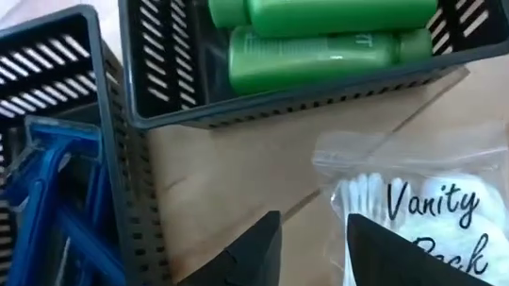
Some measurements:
Relative to my fingertips, how far to the side is the vanity pack @ (426, 230) (cm)? A rough figure will do. Use signs: + is right.

5

Along the approach vector, what's the offset from the TCP to the vanity pack @ (426, 230) (cm)? A rough figure will do.

2

Which vertical way does the arm shift, in its camera's picture, to aim straight at the vanity pack @ (426, 230)?

down

